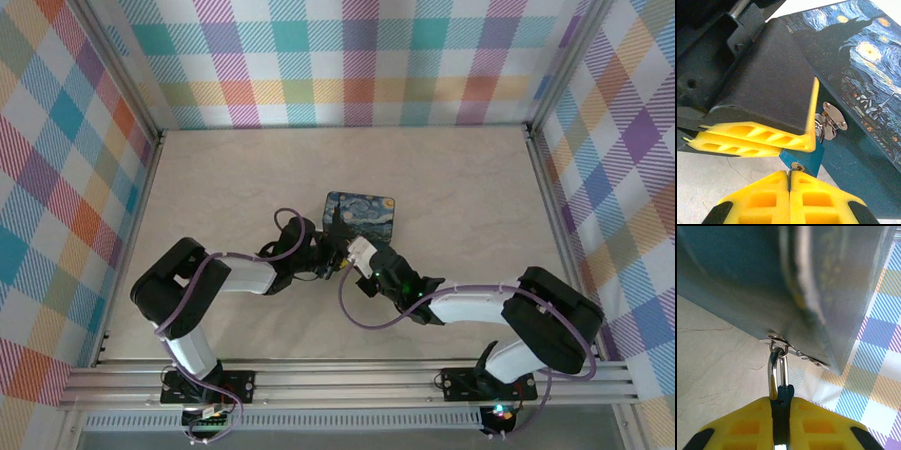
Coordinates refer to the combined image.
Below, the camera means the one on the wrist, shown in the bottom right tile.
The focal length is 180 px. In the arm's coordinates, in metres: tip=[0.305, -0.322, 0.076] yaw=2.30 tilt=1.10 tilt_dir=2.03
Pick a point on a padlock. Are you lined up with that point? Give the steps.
Padlock: at (782, 390)
Going straight down, the gripper lands at: (701, 369)
Offset right in the picture ≈ 0.003 m
Offset up in the picture ≈ 0.009 m (measured in the arm's xy plane; from this camera angle, the point appears below the landing spot)
Picture right, in the arm's axes = (cos(yaw), sin(yaw)) = (cos(2.30), sin(2.30)) = (-0.666, 0.746)
Picture up, in the arm's axes = (-sin(yaw), cos(yaw)) = (-0.746, -0.666)
Move = offset right × picture right + offset up × picture up = 0.003 × (-0.666, 0.746) + 0.009 × (-0.746, -0.666) = (-0.009, -0.004) m
Goal = tip + move = (0.305, -0.322) + (-0.009, -0.004) = (0.296, -0.326) m
Length of the move = √((-0.009)² + (-0.004)²) = 0.010 m
Lined up (within 0.02 m)? 0.010 < 0.02, so yes
